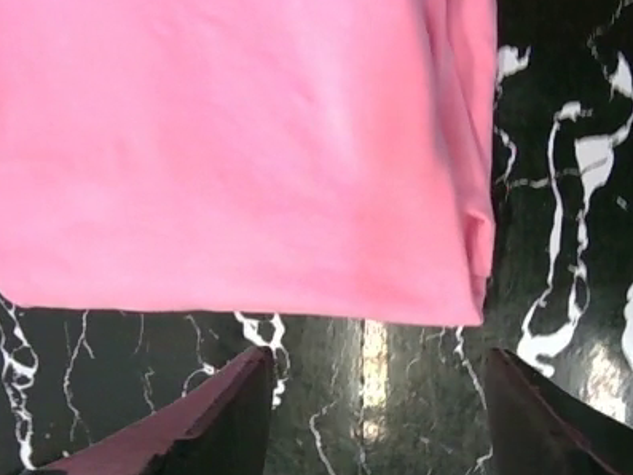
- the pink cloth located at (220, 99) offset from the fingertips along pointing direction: 4.9 inches
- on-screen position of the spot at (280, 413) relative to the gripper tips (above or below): Below
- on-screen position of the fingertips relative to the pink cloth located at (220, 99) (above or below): Below
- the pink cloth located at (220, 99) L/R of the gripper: Left
